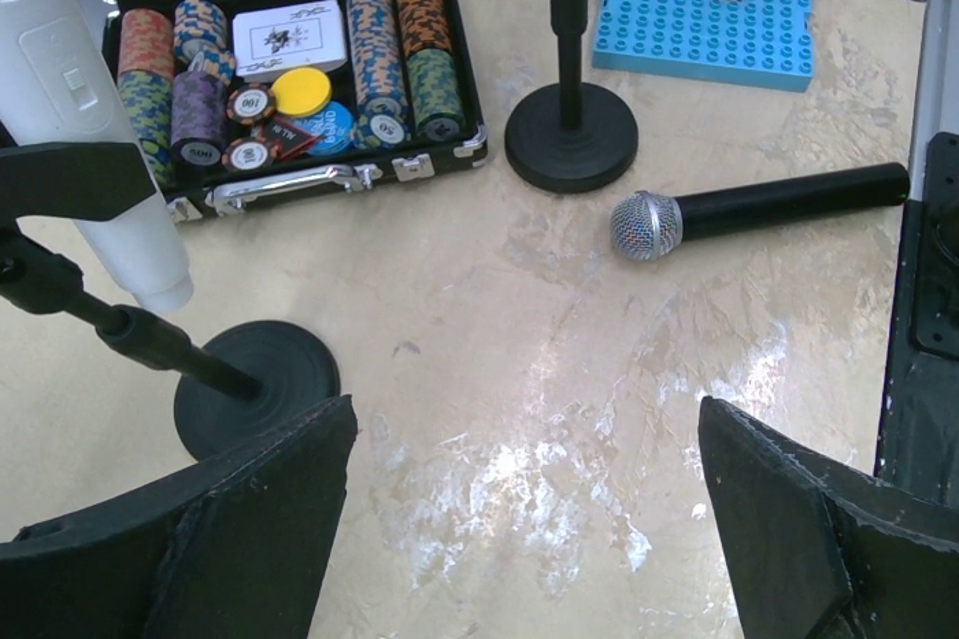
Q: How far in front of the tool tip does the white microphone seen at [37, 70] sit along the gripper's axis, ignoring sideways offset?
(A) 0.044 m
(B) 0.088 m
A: B
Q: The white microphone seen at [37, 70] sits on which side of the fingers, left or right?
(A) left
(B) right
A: A
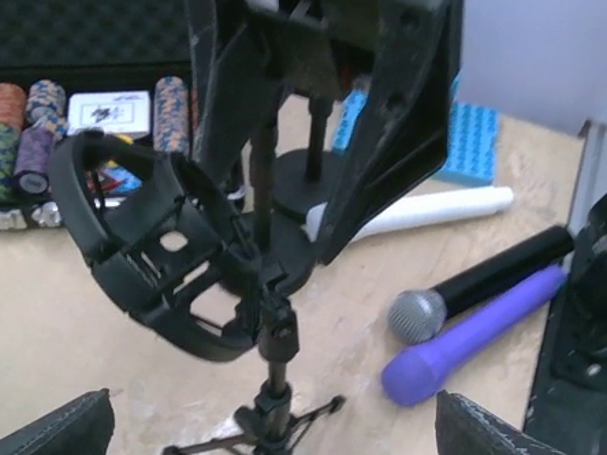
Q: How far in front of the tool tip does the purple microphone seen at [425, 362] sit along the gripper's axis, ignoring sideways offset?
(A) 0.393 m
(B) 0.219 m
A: B
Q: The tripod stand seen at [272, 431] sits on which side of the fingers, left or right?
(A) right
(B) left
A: B
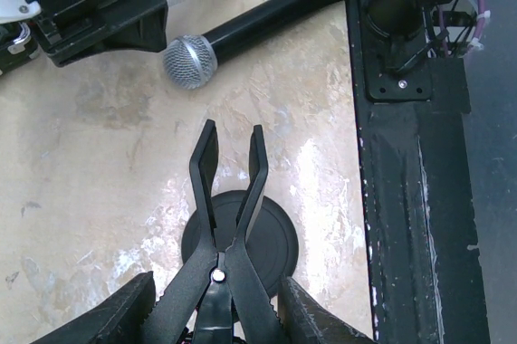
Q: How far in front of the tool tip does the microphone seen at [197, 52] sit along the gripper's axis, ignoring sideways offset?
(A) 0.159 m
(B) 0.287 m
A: B
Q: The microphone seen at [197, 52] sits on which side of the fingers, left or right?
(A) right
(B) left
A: B
